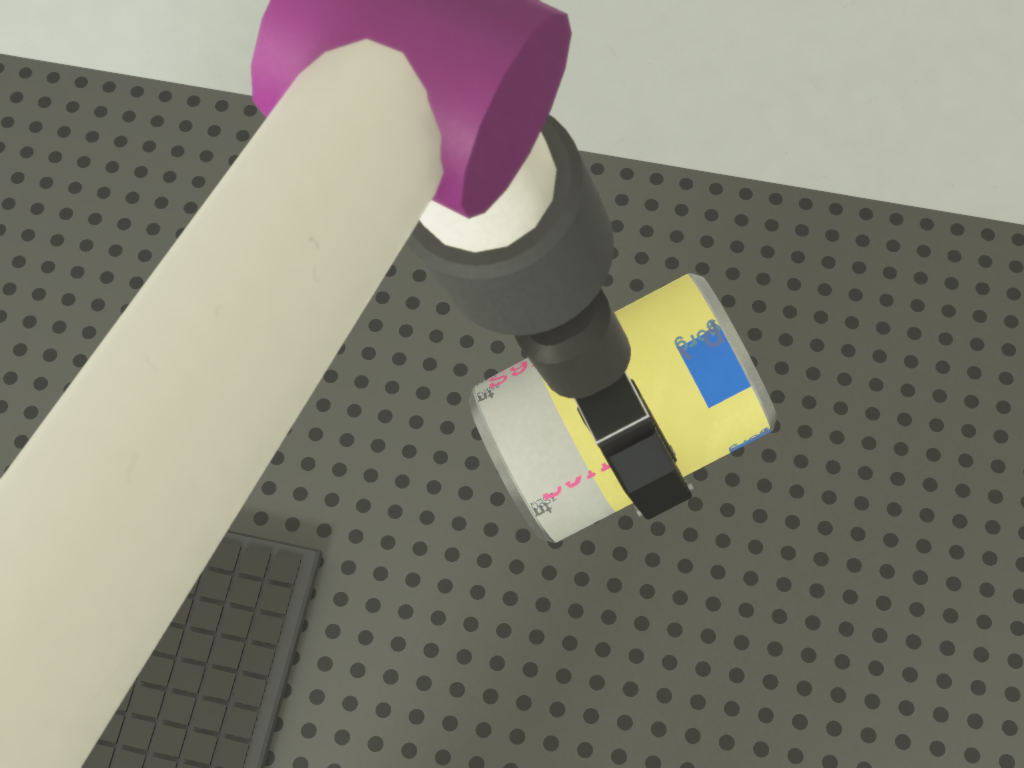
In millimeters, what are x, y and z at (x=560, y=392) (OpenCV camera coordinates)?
(16, 3, 544)

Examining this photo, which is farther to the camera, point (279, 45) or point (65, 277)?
point (65, 277)

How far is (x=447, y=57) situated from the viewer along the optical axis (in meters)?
0.377

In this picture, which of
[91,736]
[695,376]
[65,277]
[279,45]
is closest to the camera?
[91,736]

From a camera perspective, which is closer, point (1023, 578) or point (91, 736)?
point (91, 736)

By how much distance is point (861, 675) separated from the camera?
97.4cm

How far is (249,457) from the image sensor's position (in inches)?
12.94

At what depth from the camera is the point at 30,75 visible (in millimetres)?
1139

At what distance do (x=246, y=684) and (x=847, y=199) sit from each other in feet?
1.663

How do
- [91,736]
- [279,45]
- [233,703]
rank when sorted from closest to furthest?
[91,736] < [279,45] < [233,703]

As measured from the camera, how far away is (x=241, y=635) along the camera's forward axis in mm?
969

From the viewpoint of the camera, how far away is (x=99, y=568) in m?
0.297

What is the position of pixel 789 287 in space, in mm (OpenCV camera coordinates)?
(183, -64, 1072)

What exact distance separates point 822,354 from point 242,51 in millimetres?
1154

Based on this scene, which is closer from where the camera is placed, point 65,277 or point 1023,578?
point 1023,578

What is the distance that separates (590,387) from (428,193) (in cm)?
17.2

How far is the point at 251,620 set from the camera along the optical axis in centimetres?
97.4

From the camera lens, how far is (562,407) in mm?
646

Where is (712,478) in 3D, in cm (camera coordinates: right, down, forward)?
(12.6, 6.0, 102.2)

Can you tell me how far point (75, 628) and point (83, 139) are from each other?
0.882 metres

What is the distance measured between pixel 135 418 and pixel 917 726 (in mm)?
747

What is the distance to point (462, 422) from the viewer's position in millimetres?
1038

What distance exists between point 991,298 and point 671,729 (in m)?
0.357
